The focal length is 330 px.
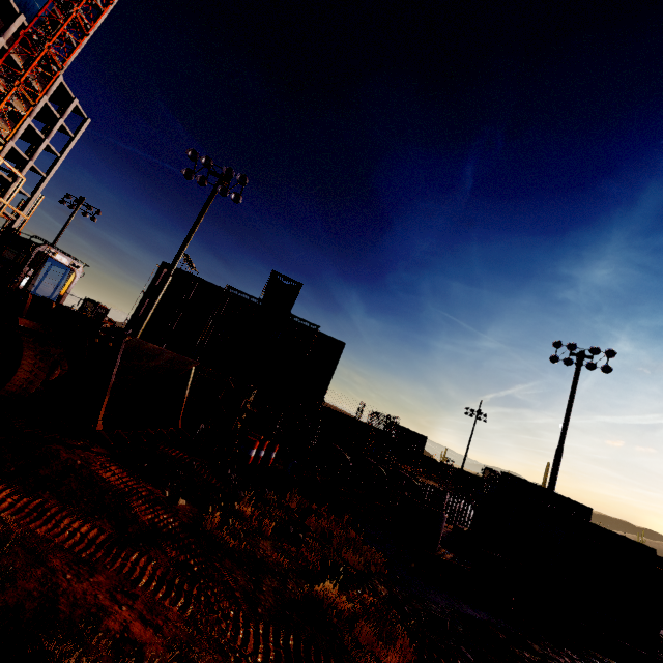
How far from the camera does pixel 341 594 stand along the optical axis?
615 centimetres

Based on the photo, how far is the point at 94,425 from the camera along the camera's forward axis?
7.19m

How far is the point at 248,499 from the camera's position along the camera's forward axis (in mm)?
8531

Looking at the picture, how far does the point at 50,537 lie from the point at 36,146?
216 ft

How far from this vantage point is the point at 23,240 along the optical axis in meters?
9.83

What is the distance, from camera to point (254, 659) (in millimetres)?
3896

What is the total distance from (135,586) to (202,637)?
111cm

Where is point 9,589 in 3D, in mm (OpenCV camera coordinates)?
(-3292, 2645, 3393)

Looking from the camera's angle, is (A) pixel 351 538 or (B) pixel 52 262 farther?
(B) pixel 52 262

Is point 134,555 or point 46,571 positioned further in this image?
point 134,555

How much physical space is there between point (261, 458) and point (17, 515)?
9751 millimetres

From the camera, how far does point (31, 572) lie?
367 centimetres

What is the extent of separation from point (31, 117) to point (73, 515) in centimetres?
6338

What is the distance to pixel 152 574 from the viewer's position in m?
4.59

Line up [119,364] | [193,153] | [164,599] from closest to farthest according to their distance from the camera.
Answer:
[164,599], [119,364], [193,153]

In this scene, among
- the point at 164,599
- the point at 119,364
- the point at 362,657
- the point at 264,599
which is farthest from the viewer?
the point at 119,364

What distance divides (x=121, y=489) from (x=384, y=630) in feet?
17.6

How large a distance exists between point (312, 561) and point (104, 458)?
5.04 m

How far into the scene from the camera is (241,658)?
3.79m

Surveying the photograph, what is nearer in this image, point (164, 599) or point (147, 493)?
point (164, 599)

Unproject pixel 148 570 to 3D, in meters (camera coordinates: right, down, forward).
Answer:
(-2.54, 3.31, 4.60)

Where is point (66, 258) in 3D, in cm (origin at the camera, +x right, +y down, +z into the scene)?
(-846, -233, 1059)

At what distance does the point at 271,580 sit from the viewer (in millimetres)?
5652
